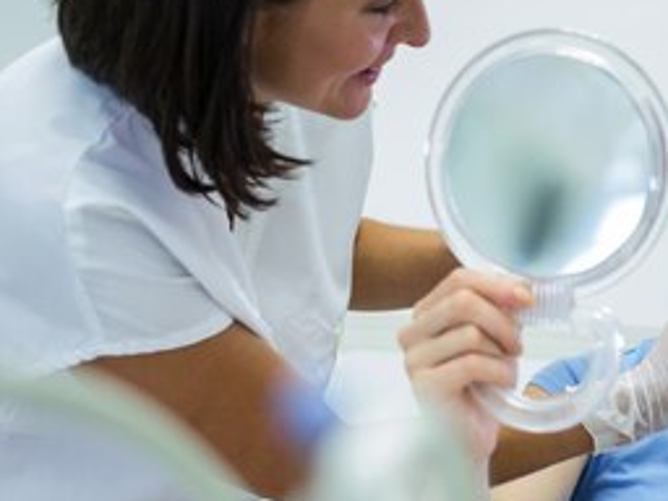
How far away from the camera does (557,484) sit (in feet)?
5.24

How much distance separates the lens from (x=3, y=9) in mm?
3302

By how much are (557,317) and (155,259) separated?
32cm

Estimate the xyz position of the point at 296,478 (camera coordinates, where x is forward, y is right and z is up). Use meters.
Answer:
(1.20, -0.03, -0.17)

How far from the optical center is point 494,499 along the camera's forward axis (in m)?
1.57

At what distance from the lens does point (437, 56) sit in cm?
303

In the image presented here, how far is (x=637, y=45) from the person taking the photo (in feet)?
9.55

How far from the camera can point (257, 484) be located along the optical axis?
1.21 meters

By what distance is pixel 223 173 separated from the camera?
1267mm

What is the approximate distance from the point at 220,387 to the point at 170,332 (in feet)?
0.18

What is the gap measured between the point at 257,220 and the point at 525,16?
5.32 feet

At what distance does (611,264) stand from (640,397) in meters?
0.29

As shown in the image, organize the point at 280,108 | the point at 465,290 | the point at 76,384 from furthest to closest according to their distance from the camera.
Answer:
the point at 280,108
the point at 465,290
the point at 76,384

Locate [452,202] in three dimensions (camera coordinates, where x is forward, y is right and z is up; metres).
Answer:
(1.16, 0.09, 0.04)

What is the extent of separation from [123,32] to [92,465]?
0.35m

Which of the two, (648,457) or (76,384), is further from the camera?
(648,457)

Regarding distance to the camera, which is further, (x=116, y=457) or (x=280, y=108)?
(x=280, y=108)

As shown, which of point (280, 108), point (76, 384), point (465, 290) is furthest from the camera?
point (280, 108)

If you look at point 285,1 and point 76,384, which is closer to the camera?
point 76,384

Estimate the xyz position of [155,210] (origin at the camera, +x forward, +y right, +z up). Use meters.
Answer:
(1.25, -0.14, 0.03)

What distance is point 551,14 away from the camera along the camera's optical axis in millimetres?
2966

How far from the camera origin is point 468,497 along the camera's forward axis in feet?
1.61

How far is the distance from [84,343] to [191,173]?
17 cm
